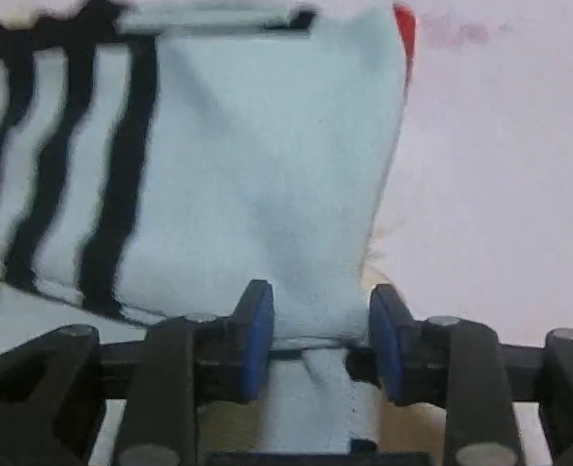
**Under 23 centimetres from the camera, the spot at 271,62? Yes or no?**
No.

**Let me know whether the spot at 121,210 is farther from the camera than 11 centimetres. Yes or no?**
Yes.

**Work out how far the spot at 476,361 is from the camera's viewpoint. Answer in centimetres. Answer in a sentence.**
In camera coordinates, the spot at 476,361 has a depth of 8.4 centimetres.

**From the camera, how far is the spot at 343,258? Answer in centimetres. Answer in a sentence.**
The z-distance from the camera to the spot at 343,258 is 19.8 centimetres.

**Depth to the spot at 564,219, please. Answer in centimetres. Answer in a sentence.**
The camera sees the spot at 564,219 at a depth of 20.1 centimetres.

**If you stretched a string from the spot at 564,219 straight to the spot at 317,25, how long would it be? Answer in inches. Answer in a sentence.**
Going straight from the spot at 564,219 to the spot at 317,25 covers 7.2 inches.

